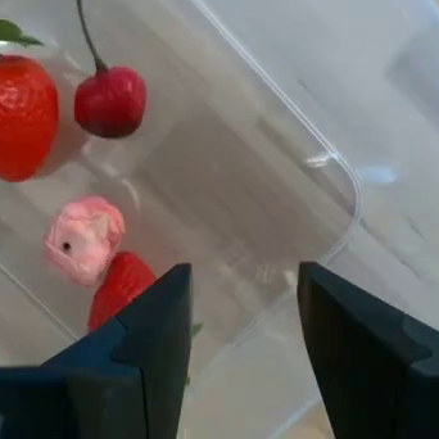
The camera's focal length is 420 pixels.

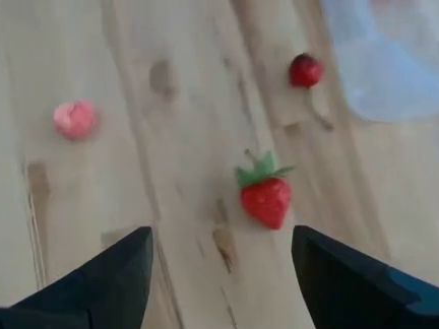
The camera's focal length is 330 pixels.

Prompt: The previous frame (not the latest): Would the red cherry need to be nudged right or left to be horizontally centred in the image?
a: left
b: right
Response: b

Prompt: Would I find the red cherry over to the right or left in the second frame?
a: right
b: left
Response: a

